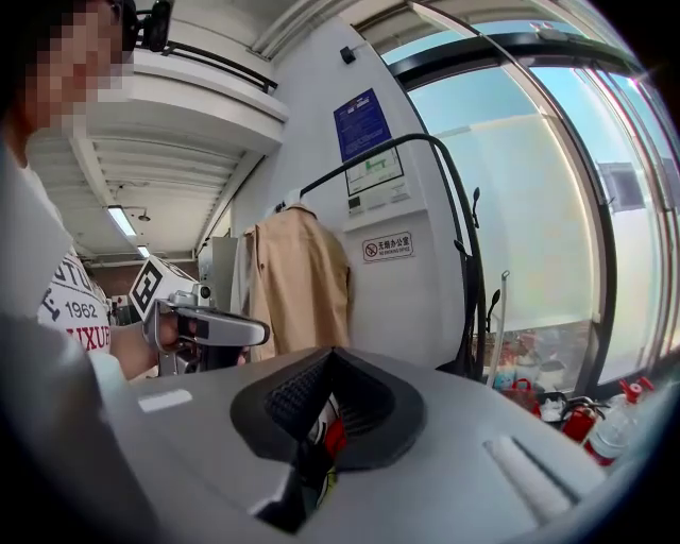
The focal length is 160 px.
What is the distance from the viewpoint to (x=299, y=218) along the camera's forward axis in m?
0.735

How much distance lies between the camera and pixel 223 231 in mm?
3057

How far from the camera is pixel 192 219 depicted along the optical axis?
8.762 feet

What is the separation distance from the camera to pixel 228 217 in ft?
8.295

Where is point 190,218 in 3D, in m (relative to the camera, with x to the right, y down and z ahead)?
(-3.073, -1.053, 2.600)

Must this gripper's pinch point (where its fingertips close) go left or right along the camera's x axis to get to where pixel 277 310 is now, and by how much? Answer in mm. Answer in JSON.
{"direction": "left", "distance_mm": 217}

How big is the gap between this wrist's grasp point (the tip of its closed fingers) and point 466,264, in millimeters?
447

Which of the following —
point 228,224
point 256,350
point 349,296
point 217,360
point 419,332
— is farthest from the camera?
point 228,224

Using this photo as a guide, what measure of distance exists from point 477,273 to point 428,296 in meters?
0.314

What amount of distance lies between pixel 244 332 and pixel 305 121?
1573 mm

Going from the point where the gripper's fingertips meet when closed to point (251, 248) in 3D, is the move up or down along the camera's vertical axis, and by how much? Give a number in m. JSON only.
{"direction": "up", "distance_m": 0.141}

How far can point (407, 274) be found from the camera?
698mm

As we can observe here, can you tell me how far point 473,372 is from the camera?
32.8 cm

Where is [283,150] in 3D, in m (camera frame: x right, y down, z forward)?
(-0.495, -1.081, 1.237)

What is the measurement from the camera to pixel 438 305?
0.608 meters

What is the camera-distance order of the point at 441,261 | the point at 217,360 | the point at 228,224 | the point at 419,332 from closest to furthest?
the point at 217,360 < the point at 441,261 < the point at 419,332 < the point at 228,224

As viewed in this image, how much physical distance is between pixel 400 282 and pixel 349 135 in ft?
2.900

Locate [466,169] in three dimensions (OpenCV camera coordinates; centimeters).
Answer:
(79.7, -61.0, 73.7)

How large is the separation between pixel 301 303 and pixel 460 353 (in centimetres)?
58.7

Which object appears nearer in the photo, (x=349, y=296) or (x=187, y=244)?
(x=349, y=296)

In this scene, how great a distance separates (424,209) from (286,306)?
2.229 ft

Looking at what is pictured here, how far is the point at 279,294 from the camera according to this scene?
578mm

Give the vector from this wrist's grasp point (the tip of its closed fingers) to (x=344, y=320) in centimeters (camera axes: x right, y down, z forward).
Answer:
(4.5, 21.6, 70.4)

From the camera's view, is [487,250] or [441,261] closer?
[441,261]

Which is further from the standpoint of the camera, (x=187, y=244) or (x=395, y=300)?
(x=187, y=244)

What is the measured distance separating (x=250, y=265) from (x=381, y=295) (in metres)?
0.625

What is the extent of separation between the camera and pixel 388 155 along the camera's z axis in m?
0.670
